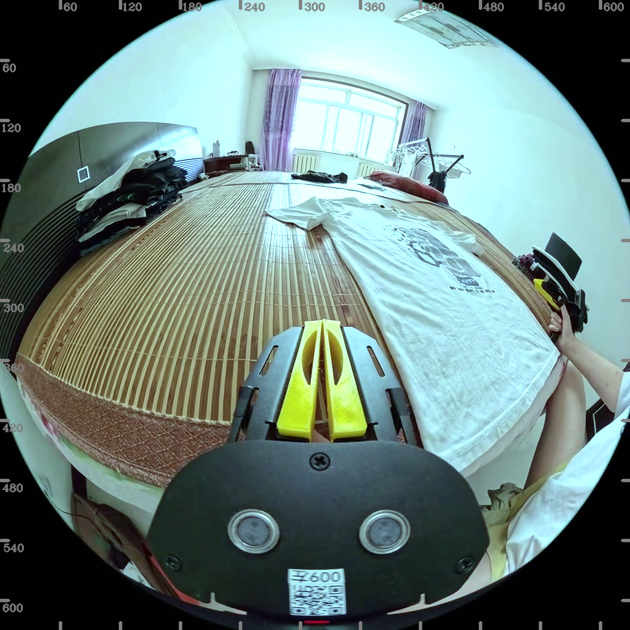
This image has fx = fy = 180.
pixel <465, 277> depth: 40 centimeters
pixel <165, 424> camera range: 11 centimeters
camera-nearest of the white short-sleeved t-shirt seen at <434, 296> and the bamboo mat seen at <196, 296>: The bamboo mat
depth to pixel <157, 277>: 24 centimeters
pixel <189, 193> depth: 70 centimeters
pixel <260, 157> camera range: 248 centimeters
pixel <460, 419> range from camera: 15 centimeters
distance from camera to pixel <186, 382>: 15 centimeters
